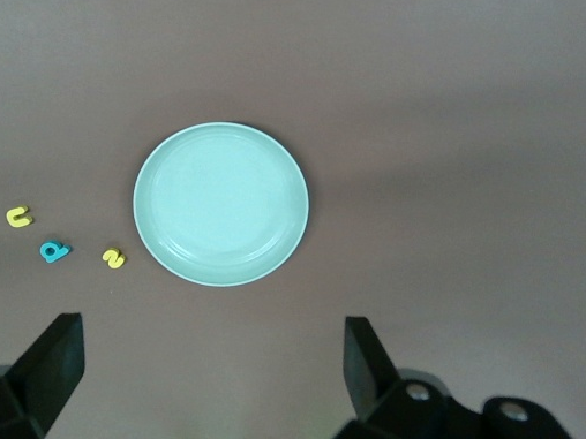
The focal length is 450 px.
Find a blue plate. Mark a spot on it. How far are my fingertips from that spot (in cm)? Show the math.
Where the fingertips would meet: pixel (217, 326), depth: about 16.4 cm
Blue plate: pixel (219, 190), depth: about 52.3 cm
Ahead = object depth - fingertip depth = 52.3 - 16.4 = 35.9 cm
Right of the fingertips: about -2.1 cm
Down from the fingertips: about -2.9 cm
Total distance = sqrt(ahead^2 + right^2 + down^2) = sqrt(35.9^2 + (-2.1)^2 + (-2.9)^2) = 36.1 cm
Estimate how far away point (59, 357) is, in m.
0.130
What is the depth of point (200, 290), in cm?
56.2
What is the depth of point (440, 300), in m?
0.569
